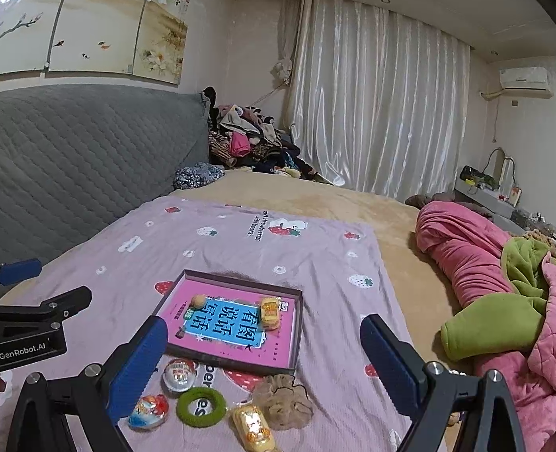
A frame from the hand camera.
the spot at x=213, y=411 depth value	0.29m.
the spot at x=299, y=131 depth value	2.52m.
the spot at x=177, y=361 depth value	0.33m.
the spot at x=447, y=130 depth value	2.29m.
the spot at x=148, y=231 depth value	0.77m.
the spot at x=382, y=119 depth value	2.36m.
